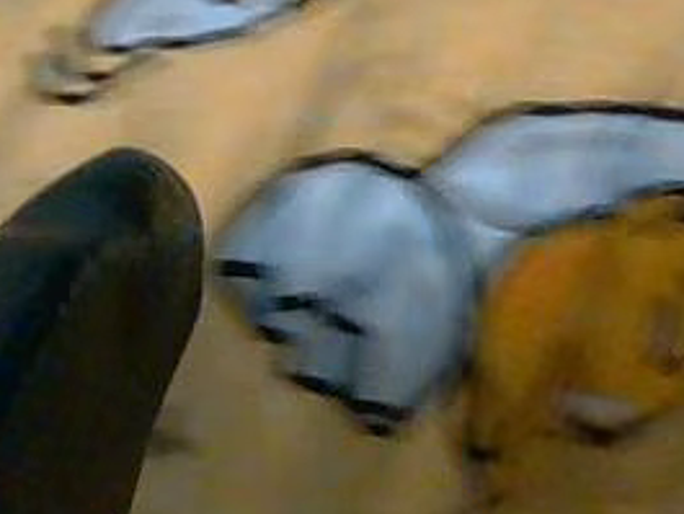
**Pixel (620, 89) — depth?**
417 millimetres

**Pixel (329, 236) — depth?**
392 millimetres

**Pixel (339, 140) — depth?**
398 millimetres

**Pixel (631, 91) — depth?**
417 millimetres

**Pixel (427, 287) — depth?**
398 millimetres

